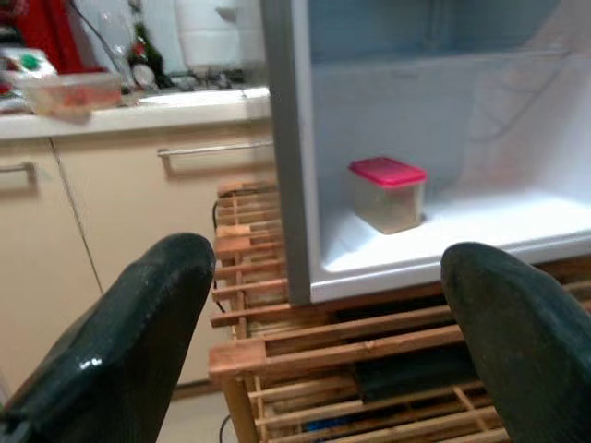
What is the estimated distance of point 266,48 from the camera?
0.28m

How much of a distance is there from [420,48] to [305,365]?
0.56 metres

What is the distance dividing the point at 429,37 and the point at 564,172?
1.039ft

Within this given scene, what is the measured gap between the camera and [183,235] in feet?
0.31

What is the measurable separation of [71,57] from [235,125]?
0.62m

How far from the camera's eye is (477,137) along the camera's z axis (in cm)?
56.8

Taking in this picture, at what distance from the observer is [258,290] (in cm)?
43.3

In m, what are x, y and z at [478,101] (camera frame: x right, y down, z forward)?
(0.260, -0.178, 0.544)

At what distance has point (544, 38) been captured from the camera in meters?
0.48

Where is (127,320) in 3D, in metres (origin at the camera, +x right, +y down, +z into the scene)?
(-0.028, 0.016, 0.060)

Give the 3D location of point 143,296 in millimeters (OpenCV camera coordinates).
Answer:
(-27, 13, 65)

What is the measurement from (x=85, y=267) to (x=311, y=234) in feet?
2.20

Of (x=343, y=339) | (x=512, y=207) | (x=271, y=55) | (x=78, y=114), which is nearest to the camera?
(x=271, y=55)

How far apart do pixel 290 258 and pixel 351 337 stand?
0.316ft

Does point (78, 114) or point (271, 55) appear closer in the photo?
point (271, 55)

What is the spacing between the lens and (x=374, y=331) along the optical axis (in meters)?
0.37

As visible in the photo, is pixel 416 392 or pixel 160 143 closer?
pixel 416 392

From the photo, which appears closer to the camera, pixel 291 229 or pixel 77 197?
pixel 291 229

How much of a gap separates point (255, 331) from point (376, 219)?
0.633 ft

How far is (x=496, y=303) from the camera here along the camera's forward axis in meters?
0.08

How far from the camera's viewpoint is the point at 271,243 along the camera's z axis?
527mm

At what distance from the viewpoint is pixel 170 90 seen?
32.50 inches

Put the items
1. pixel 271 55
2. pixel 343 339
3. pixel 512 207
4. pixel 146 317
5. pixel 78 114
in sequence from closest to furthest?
pixel 146 317
pixel 271 55
pixel 343 339
pixel 512 207
pixel 78 114
